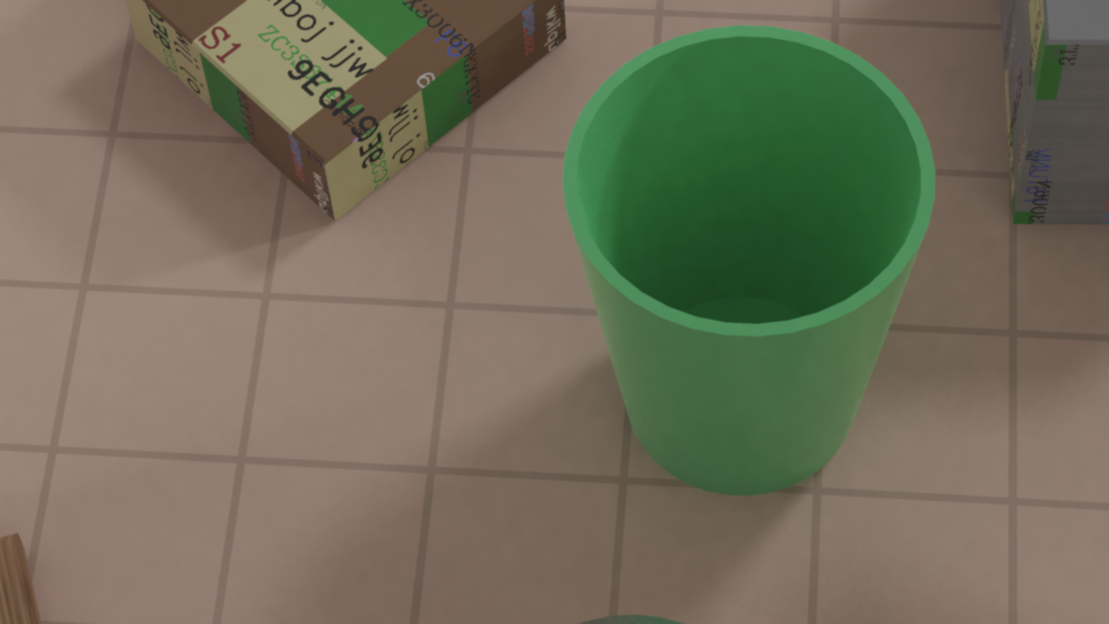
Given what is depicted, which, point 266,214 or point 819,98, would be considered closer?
point 819,98

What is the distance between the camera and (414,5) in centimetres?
74.0

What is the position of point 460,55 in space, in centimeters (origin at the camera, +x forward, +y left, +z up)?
(73.2, 2.3, 6.4)

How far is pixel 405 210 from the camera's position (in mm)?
741

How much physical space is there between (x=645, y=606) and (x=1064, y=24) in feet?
0.539

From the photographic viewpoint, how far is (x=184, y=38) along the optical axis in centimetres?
73.8

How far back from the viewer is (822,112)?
66.0 cm

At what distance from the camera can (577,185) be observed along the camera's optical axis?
0.630 metres

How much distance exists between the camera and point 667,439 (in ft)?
2.228

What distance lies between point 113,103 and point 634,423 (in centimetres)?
16.8

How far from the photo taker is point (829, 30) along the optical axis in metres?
0.765

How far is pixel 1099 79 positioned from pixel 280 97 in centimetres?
19.9

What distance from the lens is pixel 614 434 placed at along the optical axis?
706mm

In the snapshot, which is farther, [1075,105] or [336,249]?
[336,249]

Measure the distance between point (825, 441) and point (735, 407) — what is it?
4.4cm

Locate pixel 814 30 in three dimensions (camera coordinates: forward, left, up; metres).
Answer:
(0.765, -0.068, 0.073)

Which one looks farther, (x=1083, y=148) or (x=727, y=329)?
(x=1083, y=148)

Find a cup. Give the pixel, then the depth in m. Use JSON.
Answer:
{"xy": [748, 234], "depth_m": 0.701}
